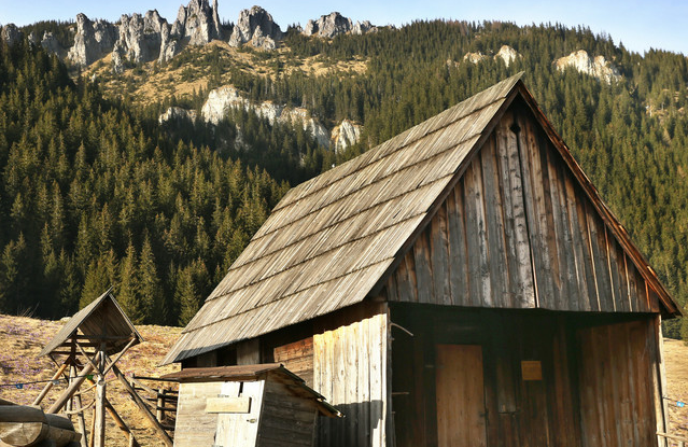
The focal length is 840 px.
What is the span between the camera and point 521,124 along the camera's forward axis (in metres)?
17.2

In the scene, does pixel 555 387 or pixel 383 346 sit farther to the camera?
pixel 555 387

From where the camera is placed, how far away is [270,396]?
47.4 ft

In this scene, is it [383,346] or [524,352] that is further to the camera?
[524,352]

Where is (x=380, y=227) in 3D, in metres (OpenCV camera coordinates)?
(0.72, 0.09, 16.56)

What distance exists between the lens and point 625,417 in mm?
17691

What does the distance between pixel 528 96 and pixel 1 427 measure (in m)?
11.4

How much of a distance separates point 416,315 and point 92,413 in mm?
14919

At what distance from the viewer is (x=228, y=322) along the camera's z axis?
20.7m

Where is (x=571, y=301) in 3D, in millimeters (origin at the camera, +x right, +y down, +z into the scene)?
(4444, 1518, 16574)

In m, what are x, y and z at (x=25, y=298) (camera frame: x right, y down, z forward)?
(-29.12, 6.89, 76.49)

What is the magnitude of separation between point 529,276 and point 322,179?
10.4 meters

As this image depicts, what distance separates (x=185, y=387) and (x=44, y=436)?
6.20m

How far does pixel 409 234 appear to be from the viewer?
15.0 metres

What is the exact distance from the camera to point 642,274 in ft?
57.4

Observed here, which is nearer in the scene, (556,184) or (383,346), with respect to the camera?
(383,346)

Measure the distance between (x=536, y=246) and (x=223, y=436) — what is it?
7.00 meters

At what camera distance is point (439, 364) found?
16986mm

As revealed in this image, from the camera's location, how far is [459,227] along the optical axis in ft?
52.2

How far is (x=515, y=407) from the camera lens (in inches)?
696

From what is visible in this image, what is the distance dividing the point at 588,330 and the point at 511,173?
14.3ft
